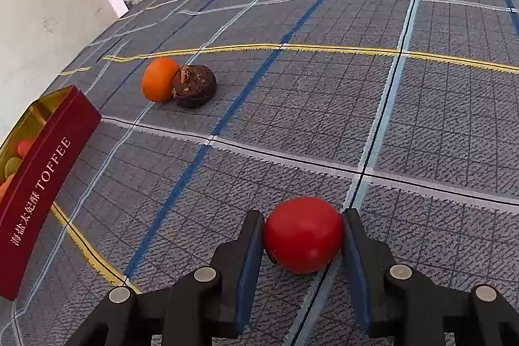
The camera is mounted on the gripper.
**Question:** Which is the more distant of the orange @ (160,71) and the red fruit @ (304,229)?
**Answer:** Depth comparison of the orange @ (160,71) and the red fruit @ (304,229): the farther is the orange.

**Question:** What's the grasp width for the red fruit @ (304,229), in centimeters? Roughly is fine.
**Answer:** The red fruit @ (304,229) measures 3 centimetres across.

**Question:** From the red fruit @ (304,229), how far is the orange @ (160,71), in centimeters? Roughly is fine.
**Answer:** The segment joining the red fruit @ (304,229) and the orange @ (160,71) has a length of 19 centimetres.

